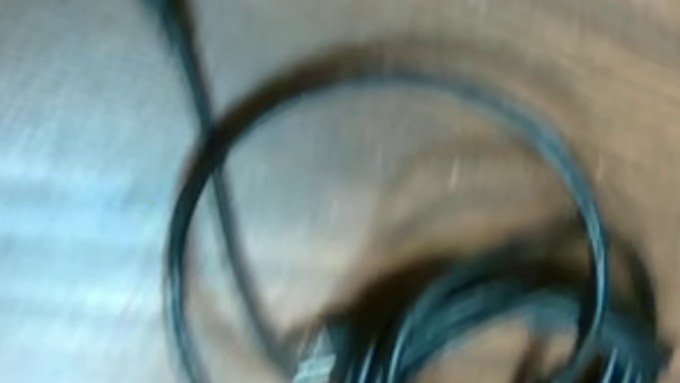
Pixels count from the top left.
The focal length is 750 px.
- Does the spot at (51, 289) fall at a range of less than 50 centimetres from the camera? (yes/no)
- yes
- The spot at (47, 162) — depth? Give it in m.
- 0.191 metres
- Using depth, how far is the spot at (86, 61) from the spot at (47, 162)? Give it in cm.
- 3.0 centimetres
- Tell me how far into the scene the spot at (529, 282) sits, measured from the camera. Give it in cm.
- 22.7 centimetres
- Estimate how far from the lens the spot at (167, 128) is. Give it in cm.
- 18.9 centimetres
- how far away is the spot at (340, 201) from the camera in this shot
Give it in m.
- 0.206 metres
